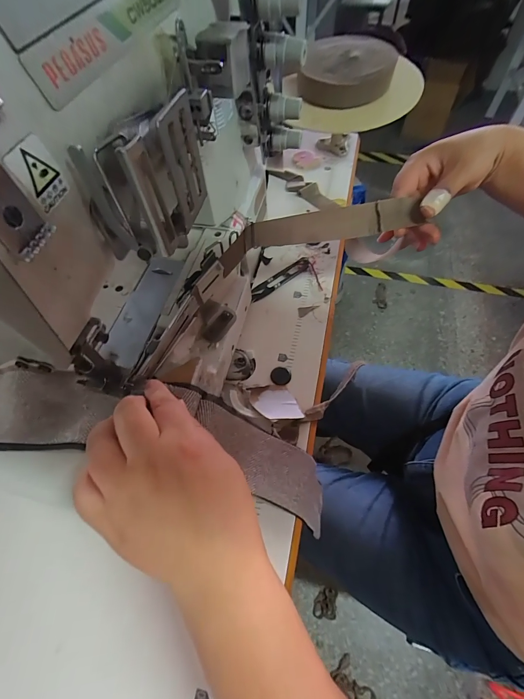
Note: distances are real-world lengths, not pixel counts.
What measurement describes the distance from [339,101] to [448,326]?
112.0cm

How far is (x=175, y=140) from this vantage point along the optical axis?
15.1 centimetres

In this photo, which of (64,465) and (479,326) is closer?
(64,465)

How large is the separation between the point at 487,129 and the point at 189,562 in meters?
0.445

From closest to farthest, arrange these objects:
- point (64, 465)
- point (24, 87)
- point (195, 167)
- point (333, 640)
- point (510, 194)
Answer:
point (24, 87)
point (195, 167)
point (64, 465)
point (510, 194)
point (333, 640)

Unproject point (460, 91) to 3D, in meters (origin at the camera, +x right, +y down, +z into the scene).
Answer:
(1.260, -1.633, 2.012)

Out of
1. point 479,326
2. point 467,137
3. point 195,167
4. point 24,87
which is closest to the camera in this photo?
point 24,87

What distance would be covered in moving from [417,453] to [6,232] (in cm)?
50.7

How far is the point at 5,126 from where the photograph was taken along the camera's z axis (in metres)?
0.115

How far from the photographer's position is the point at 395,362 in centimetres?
124.8

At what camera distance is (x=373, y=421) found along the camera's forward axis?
1.718 ft

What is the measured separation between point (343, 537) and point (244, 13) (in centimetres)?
55.8

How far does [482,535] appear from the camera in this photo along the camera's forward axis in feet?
0.818

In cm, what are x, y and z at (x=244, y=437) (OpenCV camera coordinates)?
(-1.6, 8.0, 28.9)

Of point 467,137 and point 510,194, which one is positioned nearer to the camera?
point 467,137

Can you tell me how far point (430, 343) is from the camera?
1.315 metres

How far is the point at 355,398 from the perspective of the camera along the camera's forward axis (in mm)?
554

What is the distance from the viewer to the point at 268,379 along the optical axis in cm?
37.3

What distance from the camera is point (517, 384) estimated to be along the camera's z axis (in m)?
0.271

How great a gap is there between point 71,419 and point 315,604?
954mm

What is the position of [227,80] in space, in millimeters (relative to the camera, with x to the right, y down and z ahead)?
(-22, -171, 203)

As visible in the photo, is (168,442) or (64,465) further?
(64,465)

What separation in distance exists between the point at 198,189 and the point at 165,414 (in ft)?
0.463
